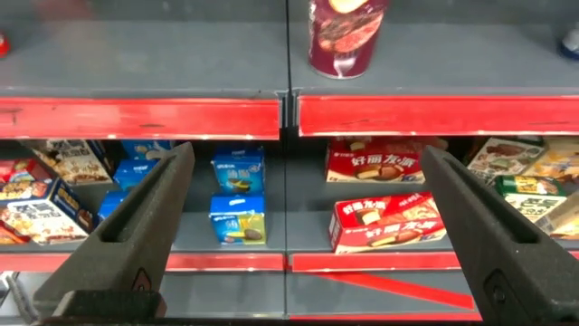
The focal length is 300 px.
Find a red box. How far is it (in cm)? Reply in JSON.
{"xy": [381, 222], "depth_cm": 51.3}
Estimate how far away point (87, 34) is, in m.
0.35
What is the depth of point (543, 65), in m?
0.30
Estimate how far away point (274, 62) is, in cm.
31.3
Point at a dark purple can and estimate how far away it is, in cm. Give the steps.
Location: (345, 19)
Opposite edges: (310, 39), (375, 39)
Apparent size = 375 − 310 = 65 px
Actual size ≈ 5.9 cm
Distance from the camera = focal length × actual size ÷ apparent size = 300 × 5.9 ÷ 65 = 27.2 cm
